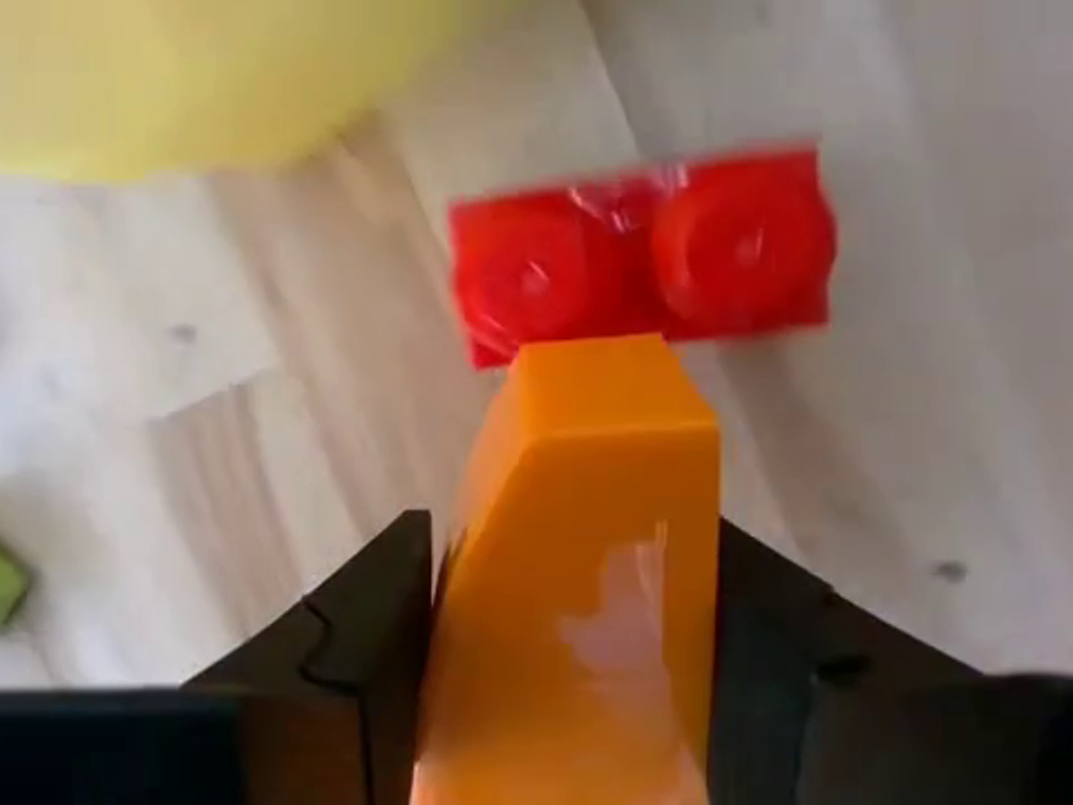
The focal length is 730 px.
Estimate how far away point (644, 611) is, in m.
0.078
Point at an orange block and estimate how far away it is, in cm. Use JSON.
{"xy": [566, 703], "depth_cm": 8.2}
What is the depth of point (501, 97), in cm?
14.4
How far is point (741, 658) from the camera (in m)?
0.072
